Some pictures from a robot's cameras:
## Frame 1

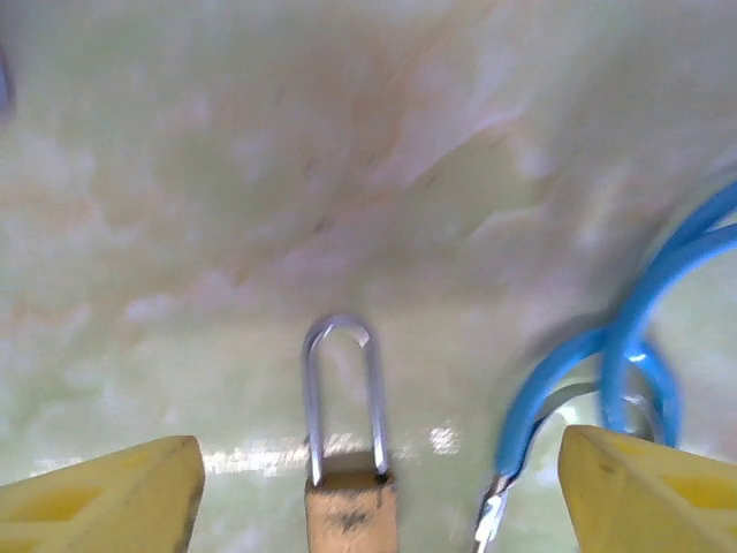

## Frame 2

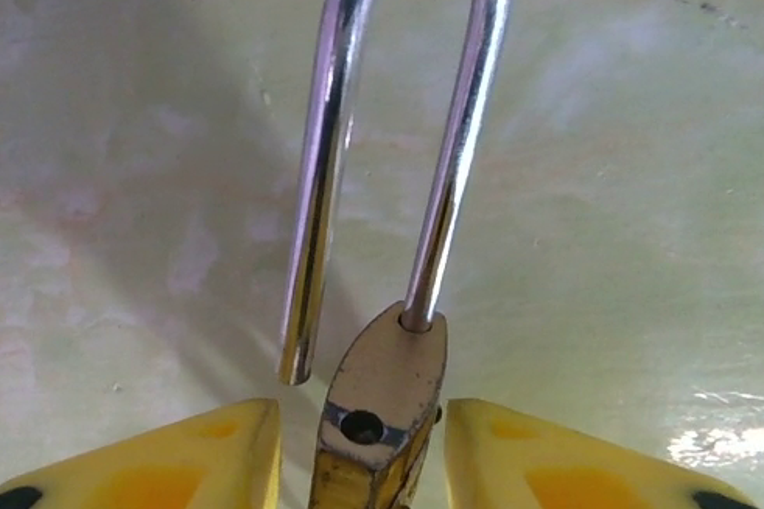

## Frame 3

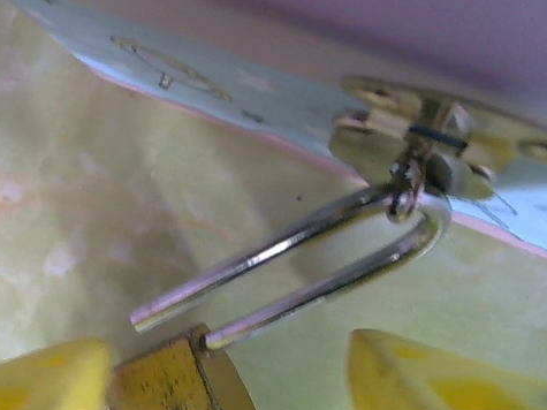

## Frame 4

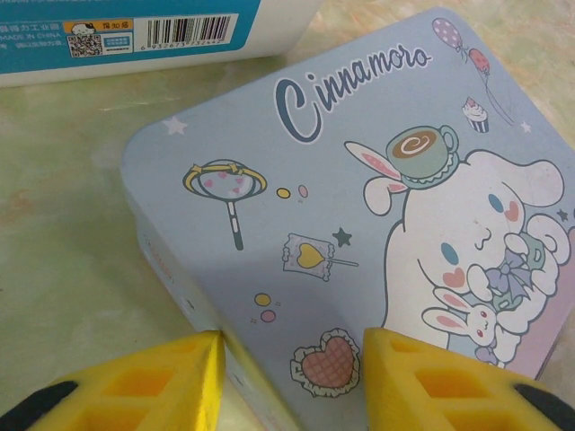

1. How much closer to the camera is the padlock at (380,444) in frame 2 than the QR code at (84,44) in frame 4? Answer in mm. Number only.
75
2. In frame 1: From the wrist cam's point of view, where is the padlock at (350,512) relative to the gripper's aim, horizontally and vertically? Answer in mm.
9 to the left / 57 down
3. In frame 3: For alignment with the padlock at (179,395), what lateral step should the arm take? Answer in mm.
9 to the left
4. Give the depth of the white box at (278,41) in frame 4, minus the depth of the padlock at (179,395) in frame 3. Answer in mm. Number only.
113
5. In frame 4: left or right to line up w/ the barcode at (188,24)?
left
